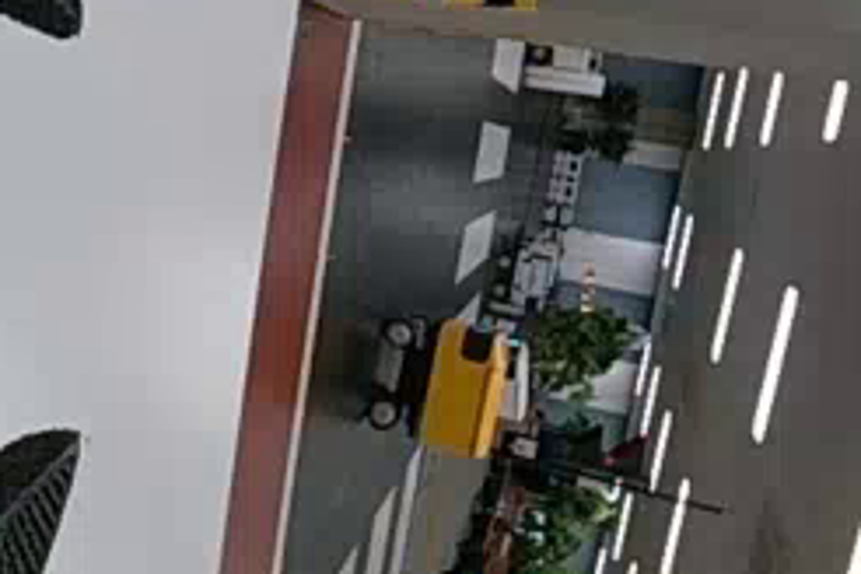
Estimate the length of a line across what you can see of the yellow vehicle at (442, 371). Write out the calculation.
Actual size ~ 73.7 cm
Edges: (427, 445), (453, 321)
Size in pixels = sqrt((453 - 427)**2 + (445 - 321)**2) = 127 px
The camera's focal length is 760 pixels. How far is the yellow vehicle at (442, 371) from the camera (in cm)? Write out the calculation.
Depth = focal length * actual size / size in pixels = 760 * 73.7 / 127 = 441.0 cm
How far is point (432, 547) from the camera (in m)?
8.01
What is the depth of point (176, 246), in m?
0.48
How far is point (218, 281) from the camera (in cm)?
54.1
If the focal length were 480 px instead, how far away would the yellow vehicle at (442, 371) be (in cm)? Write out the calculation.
Depth = focal length * actual size / size in pixels = 480 * 73.7 / 127 = 278.6 cm
